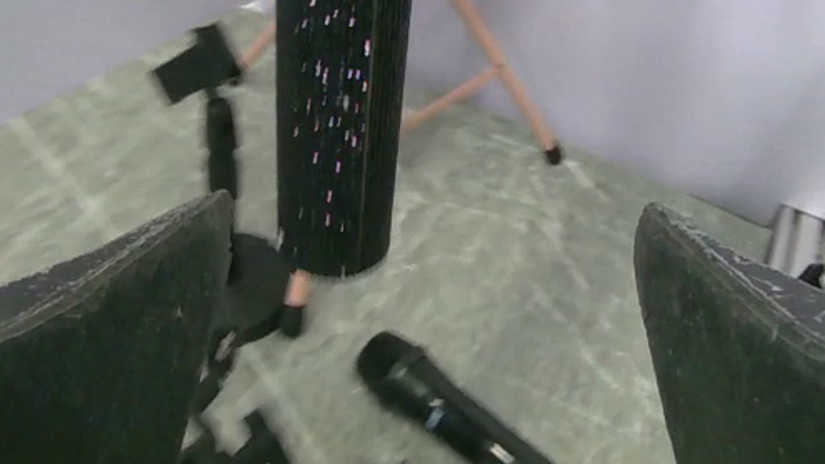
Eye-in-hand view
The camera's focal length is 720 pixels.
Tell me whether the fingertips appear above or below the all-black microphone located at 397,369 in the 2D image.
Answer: Above
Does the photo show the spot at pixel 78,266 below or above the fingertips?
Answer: Below
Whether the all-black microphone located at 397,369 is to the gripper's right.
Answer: No
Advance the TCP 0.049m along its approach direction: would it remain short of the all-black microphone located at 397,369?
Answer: Yes
